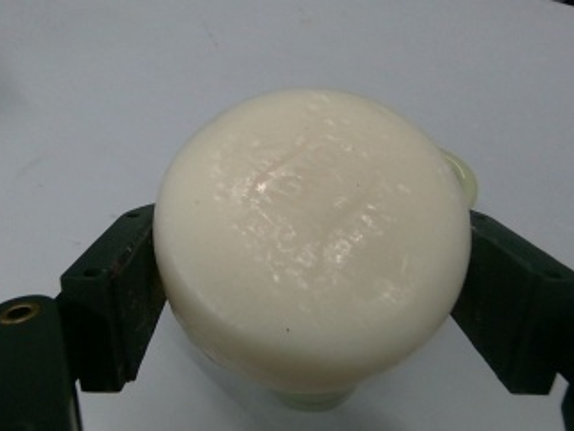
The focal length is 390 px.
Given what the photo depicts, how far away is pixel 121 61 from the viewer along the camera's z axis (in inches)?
10.84

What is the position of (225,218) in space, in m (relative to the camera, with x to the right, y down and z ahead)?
(-0.012, 0.001, 0.074)

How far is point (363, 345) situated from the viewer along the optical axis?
2.60 inches

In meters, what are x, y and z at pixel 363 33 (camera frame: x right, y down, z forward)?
(0.055, -0.131, 0.283)

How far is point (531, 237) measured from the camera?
0.619 feet

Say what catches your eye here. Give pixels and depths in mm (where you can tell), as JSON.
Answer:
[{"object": "soap bar", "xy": [311, 261], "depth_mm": 70}, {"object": "dish", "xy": [463, 176]}]

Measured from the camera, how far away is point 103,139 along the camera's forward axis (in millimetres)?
233

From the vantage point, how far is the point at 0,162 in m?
0.226

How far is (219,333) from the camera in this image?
6.8 centimetres

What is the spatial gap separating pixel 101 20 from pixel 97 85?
83mm

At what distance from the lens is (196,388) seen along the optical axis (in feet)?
0.510

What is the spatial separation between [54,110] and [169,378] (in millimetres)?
196

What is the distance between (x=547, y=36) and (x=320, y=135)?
0.908 ft

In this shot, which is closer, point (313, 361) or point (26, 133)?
point (313, 361)

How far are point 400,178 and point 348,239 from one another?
0.017 meters

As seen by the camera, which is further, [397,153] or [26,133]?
[26,133]

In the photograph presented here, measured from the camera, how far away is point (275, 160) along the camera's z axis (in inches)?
3.11

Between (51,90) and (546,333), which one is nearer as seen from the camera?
(546,333)
